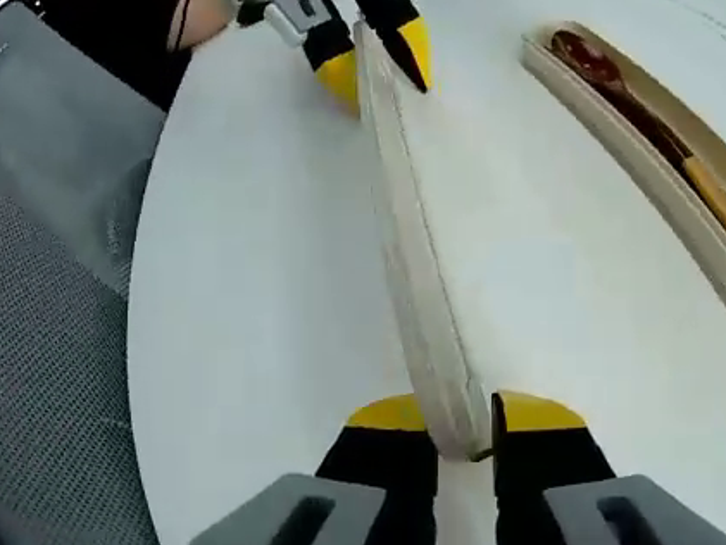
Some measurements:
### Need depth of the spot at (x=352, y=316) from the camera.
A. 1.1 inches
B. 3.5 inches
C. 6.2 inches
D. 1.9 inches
C

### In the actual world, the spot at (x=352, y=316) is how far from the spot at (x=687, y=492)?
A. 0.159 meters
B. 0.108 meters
A

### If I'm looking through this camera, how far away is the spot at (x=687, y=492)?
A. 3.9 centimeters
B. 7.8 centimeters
B

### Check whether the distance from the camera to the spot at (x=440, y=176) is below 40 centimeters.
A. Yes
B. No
A

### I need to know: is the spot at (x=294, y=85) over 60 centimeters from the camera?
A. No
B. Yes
A

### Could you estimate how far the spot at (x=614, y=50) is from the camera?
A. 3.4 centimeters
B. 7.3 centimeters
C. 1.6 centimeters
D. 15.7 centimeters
D

